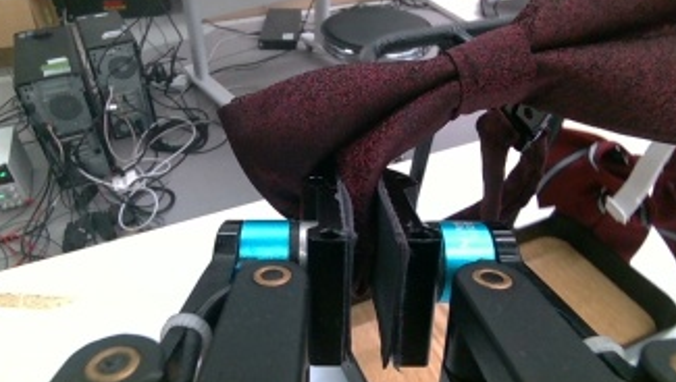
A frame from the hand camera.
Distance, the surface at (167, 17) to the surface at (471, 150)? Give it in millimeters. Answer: About 2395 millimeters
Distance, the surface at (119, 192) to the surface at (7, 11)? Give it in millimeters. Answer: About 1104 millimeters
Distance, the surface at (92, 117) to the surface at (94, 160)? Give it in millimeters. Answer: About 149 millimeters
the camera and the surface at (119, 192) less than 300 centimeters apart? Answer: Yes
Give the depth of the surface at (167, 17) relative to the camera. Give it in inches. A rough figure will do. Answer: About 95 inches
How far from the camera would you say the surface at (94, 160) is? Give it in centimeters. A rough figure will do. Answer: About 134 centimeters
